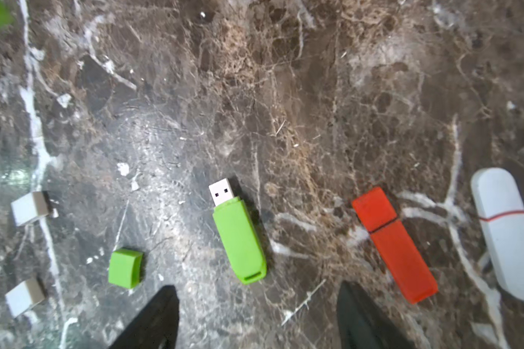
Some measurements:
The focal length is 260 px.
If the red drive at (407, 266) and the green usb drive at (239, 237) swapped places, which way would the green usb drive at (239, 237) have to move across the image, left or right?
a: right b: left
a
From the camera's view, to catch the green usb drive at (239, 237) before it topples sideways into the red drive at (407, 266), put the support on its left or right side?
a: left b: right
b
